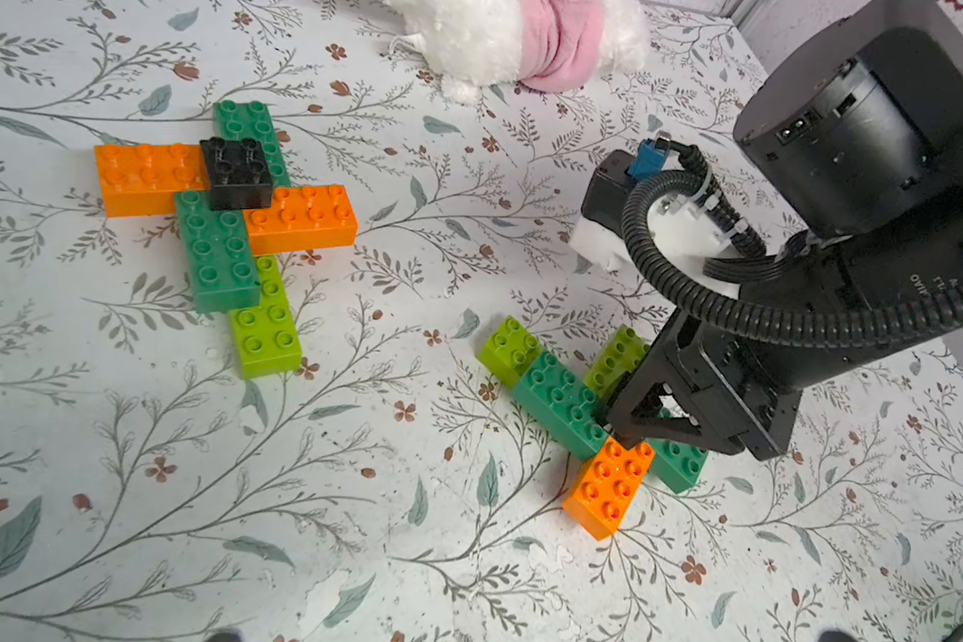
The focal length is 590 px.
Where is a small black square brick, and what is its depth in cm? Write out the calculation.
Location: (235, 174)
Opposite edges: (232, 139), (244, 209)
Size in pixels = sqrt((244 - 232)**2 + (209 - 139)**2) = 71 px
Real size ~ 3.8 cm
Distance = focal length * real size / size in pixels = 590 * 3.8 / 71 = 31.6 cm
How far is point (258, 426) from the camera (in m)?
0.318
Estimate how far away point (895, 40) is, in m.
0.179
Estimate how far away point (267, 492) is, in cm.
30.5
